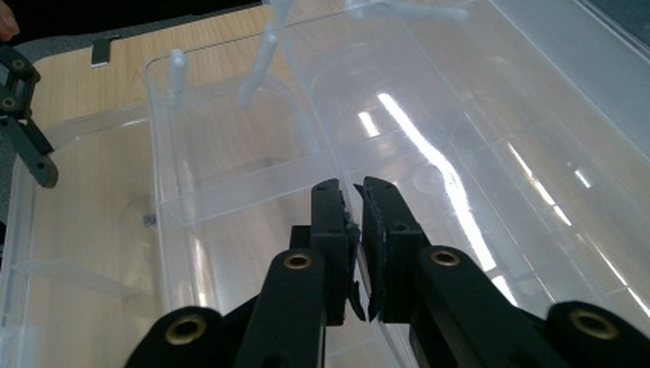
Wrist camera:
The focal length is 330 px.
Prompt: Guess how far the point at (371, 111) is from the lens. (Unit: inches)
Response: approximately 13.8 inches

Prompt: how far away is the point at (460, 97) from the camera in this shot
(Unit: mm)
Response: approximately 353 millimeters

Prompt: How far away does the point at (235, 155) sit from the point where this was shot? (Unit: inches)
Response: approximately 13.3 inches

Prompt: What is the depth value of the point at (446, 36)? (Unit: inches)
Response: approximately 15.6 inches

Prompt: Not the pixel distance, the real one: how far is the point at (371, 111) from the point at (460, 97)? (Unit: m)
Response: approximately 0.096 meters

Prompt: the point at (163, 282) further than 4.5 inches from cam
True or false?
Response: true

